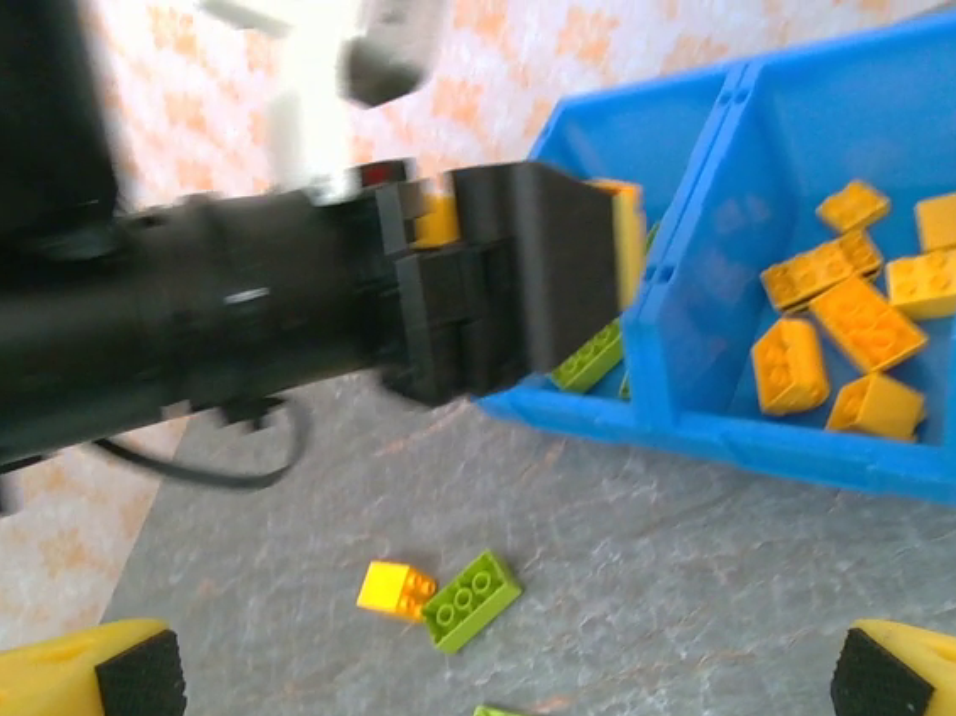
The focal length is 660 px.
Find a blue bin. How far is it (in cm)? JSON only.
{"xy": [916, 109], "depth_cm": 37.9}
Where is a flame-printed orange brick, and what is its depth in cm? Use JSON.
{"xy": [872, 330], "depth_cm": 36.7}
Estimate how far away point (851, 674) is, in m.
0.090
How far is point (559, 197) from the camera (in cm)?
18.5
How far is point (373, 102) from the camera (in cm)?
19.0
